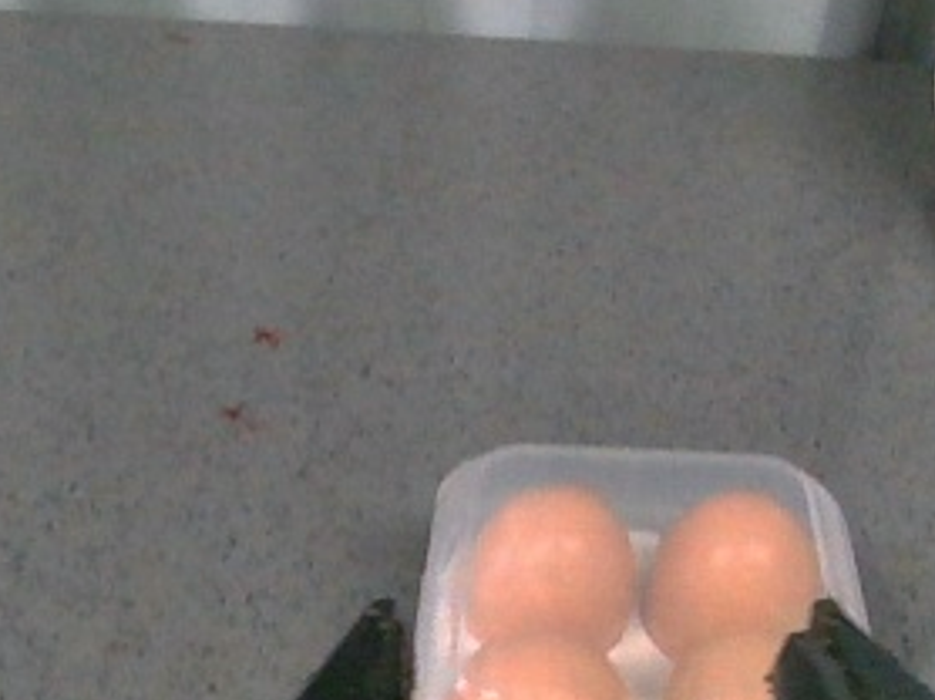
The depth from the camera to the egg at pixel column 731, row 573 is 305 millimeters.
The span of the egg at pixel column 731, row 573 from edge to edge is 39 millimeters.
